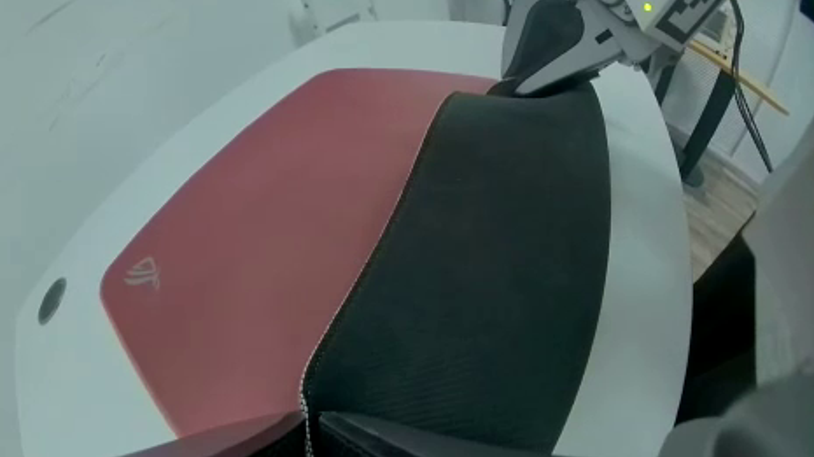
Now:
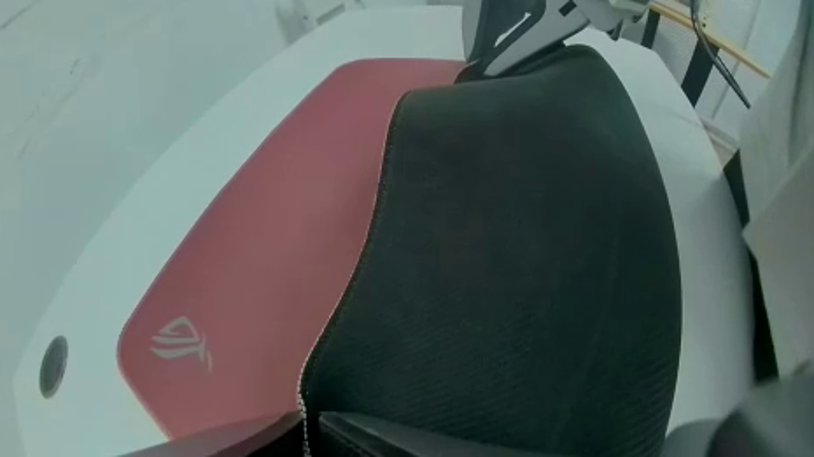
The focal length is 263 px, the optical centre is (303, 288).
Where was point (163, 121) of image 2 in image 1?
[174, 113]
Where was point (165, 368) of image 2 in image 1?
[129, 292]
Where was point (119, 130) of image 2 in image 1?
[135, 117]
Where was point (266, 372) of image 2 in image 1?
[190, 291]
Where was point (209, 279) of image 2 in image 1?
[172, 232]
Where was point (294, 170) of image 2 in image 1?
[250, 157]
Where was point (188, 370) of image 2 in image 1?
[143, 292]
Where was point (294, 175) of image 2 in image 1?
[249, 161]
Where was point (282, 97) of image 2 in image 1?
[266, 99]
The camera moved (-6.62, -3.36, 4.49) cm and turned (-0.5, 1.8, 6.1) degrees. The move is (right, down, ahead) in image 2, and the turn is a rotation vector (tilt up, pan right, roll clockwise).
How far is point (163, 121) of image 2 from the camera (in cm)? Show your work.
Same point in image 1: (174, 113)
Lens distortion: too large to triangulate
Depth by eye: about 41.2 cm
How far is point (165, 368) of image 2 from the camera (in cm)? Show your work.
Same point in image 1: (129, 292)
Lens distortion: too large to triangulate
Depth by eye: about 15.3 cm
